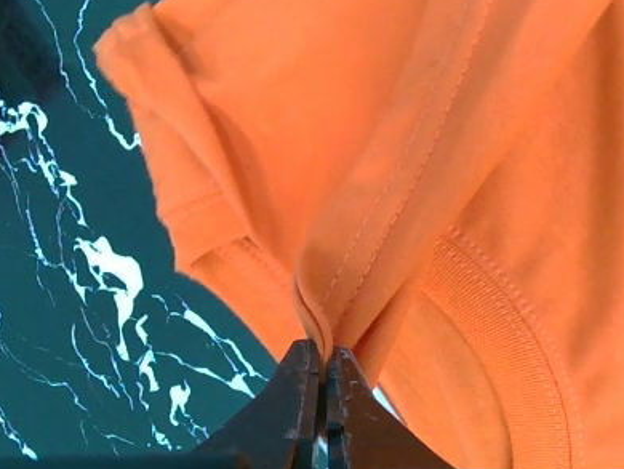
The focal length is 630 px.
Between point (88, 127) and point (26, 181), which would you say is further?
point (26, 181)

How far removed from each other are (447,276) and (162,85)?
0.381ft

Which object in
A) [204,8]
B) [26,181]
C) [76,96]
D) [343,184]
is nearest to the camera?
[343,184]

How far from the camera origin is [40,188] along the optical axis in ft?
0.945

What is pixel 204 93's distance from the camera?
0.708ft

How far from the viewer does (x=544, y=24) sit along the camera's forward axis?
16.4 cm

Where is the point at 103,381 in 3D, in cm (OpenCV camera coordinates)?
(-9.9, 7.0, 29.4)

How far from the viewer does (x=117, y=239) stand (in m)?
0.273

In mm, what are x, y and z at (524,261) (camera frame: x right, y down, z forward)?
(66, 9, 192)

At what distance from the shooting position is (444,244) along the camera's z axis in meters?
0.197

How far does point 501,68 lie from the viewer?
16.8cm

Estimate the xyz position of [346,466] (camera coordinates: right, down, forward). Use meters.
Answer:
(0.004, 0.028, 0.073)

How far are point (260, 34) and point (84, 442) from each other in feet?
0.718

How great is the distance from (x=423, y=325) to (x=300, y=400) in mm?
116

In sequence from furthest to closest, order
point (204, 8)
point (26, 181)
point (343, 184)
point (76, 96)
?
1. point (26, 181)
2. point (76, 96)
3. point (204, 8)
4. point (343, 184)

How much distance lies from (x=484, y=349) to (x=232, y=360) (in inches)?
4.20

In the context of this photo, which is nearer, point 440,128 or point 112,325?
point 440,128

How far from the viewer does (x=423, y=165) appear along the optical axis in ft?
0.568

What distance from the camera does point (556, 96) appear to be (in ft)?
0.589

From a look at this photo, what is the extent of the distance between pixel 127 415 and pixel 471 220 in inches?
7.50

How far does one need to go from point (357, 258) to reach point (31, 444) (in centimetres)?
25.1

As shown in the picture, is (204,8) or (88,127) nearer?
(204,8)

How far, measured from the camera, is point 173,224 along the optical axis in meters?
0.231
